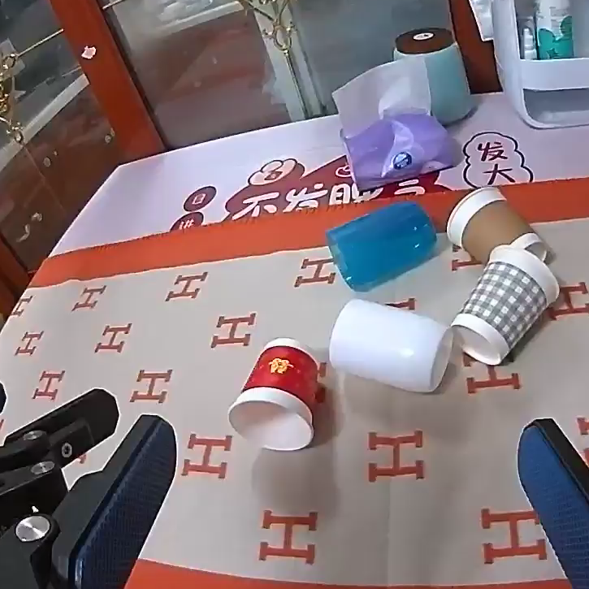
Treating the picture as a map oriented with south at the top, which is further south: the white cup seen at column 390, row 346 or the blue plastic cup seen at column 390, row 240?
The blue plastic cup
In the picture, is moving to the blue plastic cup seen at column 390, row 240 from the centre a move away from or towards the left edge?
Away from
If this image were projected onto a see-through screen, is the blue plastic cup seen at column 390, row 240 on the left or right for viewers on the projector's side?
Right
